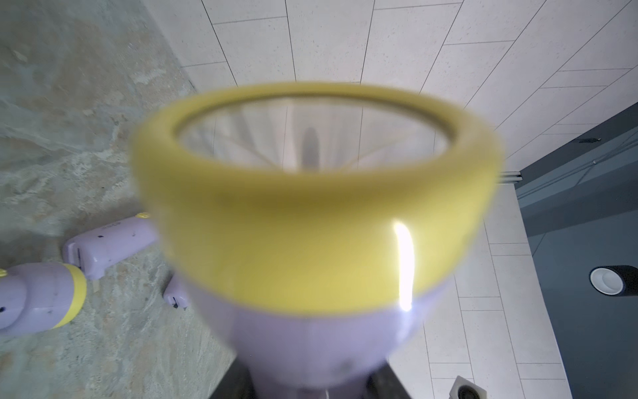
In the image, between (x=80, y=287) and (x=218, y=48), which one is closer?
(x=80, y=287)

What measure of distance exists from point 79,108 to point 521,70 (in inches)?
26.52

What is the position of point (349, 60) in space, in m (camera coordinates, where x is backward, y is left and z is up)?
(-0.406, -0.072, 0.254)

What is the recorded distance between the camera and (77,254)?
19.3 cm

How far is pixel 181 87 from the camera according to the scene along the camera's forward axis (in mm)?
371

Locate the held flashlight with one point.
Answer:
[310,207]

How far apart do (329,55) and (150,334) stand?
488 mm

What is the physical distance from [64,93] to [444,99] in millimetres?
602

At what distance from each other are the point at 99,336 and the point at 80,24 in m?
0.290

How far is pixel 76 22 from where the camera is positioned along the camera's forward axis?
0.702 feet

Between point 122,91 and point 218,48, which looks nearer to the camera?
point 122,91

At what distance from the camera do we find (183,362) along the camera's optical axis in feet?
1.173

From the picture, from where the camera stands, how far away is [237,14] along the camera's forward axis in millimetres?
342

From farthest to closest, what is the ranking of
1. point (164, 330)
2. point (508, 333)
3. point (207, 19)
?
point (508, 333), point (207, 19), point (164, 330)

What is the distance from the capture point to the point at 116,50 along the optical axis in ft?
0.838

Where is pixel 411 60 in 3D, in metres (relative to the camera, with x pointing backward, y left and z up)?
(-0.406, -0.184, 0.254)

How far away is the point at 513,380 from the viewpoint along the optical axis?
65.0cm

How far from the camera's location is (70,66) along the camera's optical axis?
208 millimetres
